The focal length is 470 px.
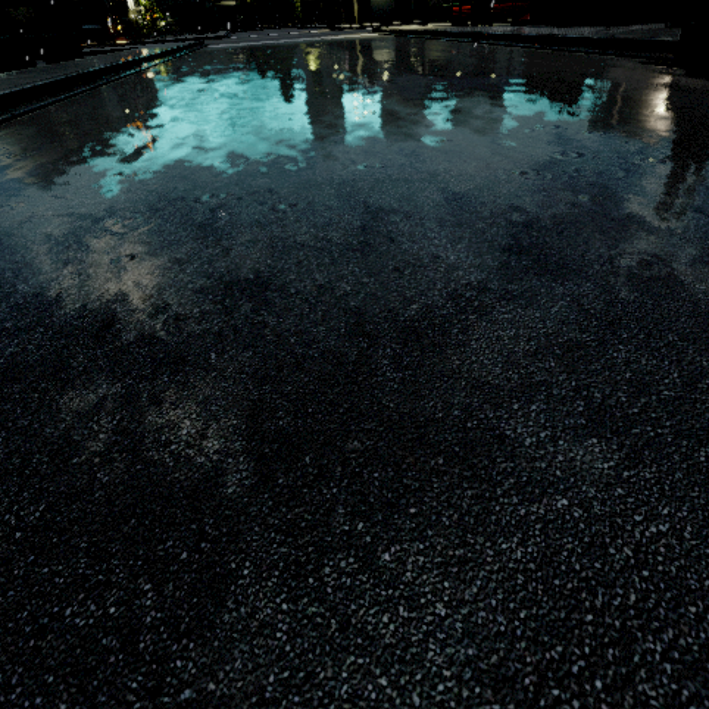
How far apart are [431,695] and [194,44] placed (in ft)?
108

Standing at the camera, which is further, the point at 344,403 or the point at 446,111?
the point at 446,111

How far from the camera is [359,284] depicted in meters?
1.99

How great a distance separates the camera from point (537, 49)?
1133cm

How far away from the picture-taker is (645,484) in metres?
1.09

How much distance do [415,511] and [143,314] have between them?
55.2 inches

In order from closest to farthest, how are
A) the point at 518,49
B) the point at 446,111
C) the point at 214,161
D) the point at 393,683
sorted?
1. the point at 393,683
2. the point at 214,161
3. the point at 446,111
4. the point at 518,49

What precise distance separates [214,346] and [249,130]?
4124 mm

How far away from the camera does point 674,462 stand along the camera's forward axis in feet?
3.70

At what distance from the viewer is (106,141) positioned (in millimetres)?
5004

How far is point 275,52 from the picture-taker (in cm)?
1792

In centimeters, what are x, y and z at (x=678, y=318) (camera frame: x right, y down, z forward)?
(114, -13, 159)

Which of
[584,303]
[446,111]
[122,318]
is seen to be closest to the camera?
[584,303]

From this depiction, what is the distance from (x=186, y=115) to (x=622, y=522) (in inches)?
269

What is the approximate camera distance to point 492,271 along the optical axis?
1.98 m

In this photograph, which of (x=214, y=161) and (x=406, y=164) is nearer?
(x=406, y=164)

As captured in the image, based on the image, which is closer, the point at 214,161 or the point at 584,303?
the point at 584,303

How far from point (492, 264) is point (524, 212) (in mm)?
676

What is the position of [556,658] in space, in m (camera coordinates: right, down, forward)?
(0.35, 0.52, 0.84)

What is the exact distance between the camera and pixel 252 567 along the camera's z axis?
1036 mm

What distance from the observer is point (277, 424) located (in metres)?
1.37

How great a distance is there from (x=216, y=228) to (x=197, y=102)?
5761 mm

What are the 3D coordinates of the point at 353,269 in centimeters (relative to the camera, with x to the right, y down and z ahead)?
(0, -39, 210)
